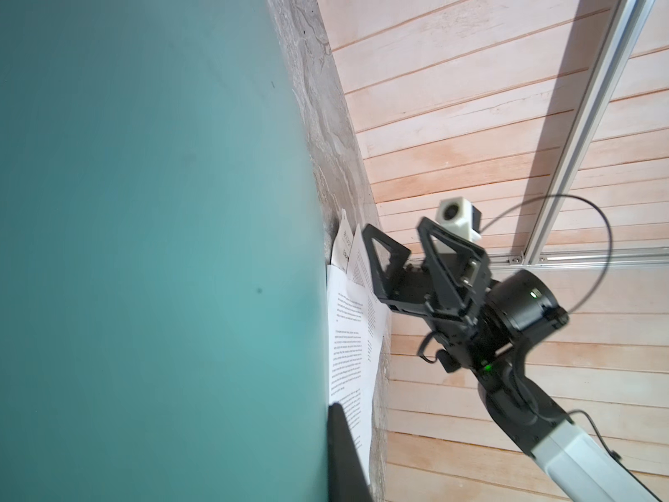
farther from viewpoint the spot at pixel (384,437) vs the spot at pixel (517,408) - the spot at pixel (384,437)
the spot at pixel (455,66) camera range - 46.5 cm
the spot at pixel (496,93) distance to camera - 49.4 cm
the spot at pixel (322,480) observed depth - 6.8 cm
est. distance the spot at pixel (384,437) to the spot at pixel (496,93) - 66.8 cm
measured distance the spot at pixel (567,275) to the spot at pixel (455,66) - 64.9 cm
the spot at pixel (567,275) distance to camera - 79.4 cm
